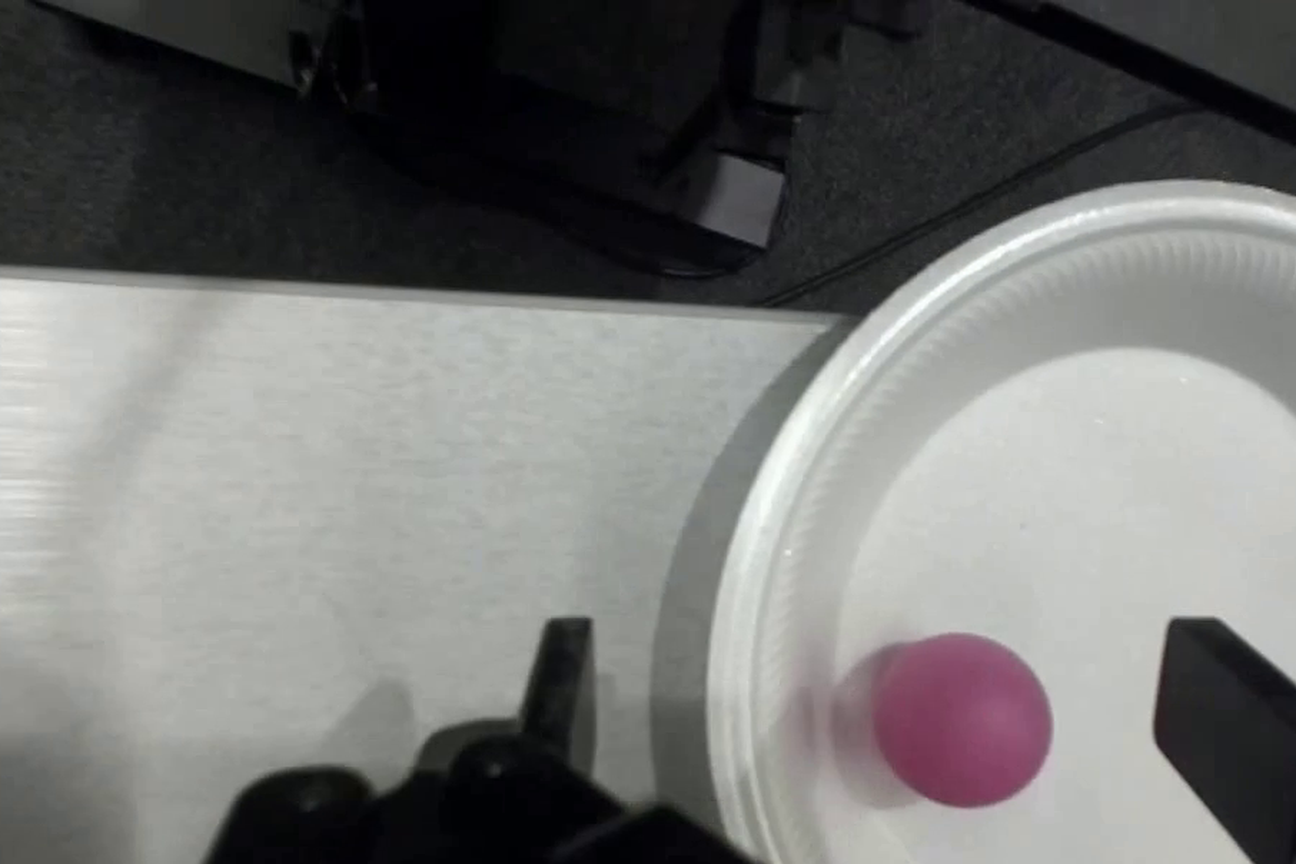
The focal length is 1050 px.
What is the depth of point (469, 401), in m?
0.235
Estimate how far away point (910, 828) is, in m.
0.264
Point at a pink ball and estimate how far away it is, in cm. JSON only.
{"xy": [963, 720], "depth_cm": 22.3}
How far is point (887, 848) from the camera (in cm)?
26.2
